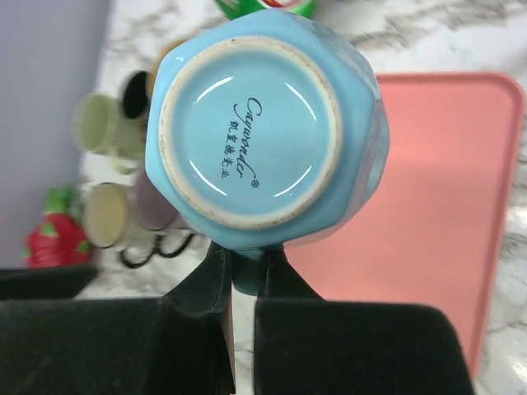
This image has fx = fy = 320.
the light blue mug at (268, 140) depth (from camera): 8 cm
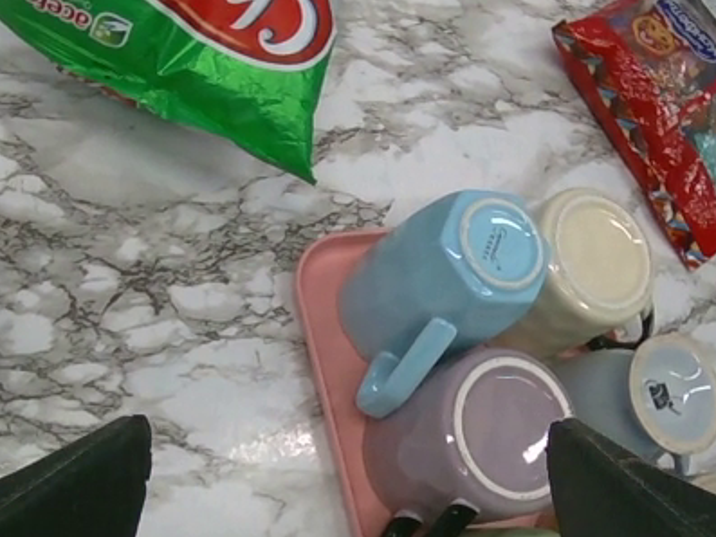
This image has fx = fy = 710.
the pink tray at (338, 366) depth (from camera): 41 cm
